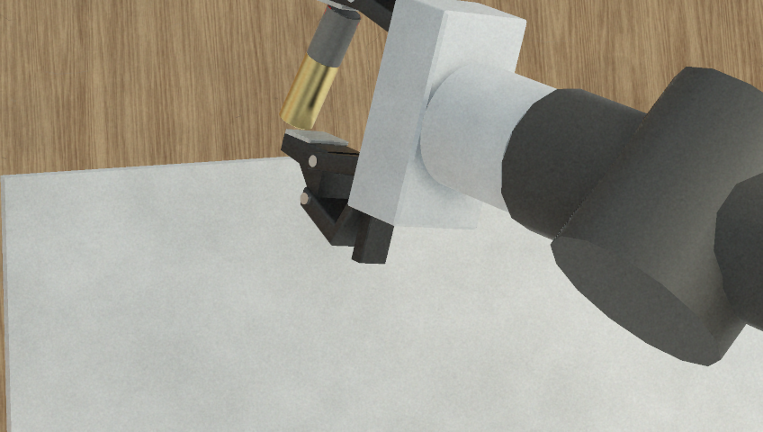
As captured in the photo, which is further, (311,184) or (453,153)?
(311,184)

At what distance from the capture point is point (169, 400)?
1.235 m

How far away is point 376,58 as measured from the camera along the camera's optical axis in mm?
2166

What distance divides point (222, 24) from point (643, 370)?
985 mm

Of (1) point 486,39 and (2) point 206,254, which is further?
(2) point 206,254

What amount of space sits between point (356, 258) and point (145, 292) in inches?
4.82

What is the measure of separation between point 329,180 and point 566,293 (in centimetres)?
12.6

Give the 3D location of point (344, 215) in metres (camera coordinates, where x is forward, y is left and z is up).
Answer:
(1.163, 0.014, 0.000)

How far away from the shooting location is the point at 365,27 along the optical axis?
2.174 m

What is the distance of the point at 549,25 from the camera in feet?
7.129

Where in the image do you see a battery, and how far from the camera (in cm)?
(319, 67), 118.7 cm

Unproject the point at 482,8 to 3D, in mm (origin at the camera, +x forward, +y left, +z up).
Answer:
(1148, -38, 78)

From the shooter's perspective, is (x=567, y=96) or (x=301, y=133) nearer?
(x=567, y=96)

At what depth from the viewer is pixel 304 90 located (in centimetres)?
119.1

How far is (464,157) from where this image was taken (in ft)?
3.623

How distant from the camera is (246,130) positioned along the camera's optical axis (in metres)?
2.150

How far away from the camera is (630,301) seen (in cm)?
104.9

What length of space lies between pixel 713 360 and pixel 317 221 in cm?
19.5
